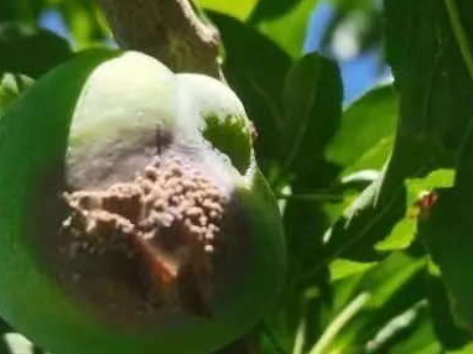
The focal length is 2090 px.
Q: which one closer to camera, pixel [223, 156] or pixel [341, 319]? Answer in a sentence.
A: Pixel [223, 156] is the nearer one.
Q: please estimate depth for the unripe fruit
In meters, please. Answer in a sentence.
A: The unripe fruit sits about 0.248 m away.
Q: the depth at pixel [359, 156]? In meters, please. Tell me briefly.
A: Estimated at 0.311 m.
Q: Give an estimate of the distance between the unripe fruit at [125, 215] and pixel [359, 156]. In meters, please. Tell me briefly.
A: Estimated: 0.070 m.
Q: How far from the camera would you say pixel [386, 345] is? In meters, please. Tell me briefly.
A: Estimated at 0.336 m.
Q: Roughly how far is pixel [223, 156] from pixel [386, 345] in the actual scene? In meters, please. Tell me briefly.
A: Best guess: 0.086 m.
